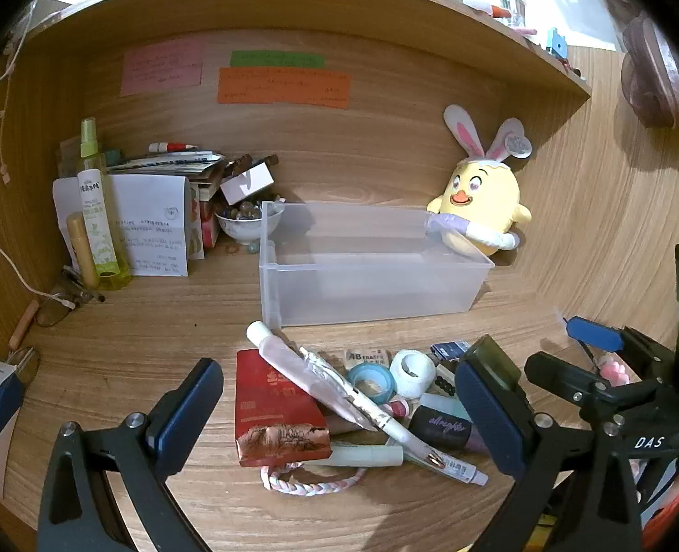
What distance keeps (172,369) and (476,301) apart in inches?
14.79

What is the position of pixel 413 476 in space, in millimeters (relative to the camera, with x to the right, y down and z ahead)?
(54, 144, 159)

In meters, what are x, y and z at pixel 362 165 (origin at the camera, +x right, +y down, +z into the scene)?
(0.041, -0.195, 0.464)

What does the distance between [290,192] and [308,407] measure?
38.0 cm

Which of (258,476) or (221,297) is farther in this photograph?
(221,297)

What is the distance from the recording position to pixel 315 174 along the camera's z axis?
0.455 meters

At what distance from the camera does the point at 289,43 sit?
316 mm

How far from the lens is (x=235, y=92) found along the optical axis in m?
0.345

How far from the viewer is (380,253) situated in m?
0.437

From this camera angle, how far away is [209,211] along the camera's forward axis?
35.3 centimetres

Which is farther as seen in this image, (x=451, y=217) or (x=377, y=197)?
(x=377, y=197)

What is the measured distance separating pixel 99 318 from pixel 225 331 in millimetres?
168

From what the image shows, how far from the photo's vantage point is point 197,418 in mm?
78

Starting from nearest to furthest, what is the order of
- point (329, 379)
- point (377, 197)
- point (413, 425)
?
point (413, 425) → point (329, 379) → point (377, 197)

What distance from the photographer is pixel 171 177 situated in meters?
0.260

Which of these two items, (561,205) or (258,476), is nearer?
(258,476)

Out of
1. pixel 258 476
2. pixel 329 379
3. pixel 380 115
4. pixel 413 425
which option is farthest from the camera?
pixel 380 115

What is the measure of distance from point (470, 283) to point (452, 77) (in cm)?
38.8

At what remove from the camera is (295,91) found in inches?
14.49

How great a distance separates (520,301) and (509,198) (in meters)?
0.167

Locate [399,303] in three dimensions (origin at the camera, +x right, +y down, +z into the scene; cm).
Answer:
(6.5, 3.0, 29.5)

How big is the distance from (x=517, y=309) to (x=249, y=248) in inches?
16.02

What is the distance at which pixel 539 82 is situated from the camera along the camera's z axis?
0.302 m
